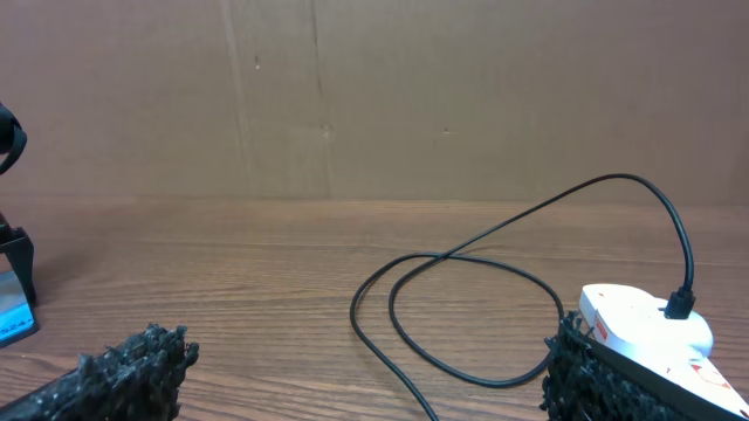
How far forward must the end effector still travel before its fingertips draw level with the white adapter in metres?

0.127

Please say if the white adapter is on the left or right of the tool.

right

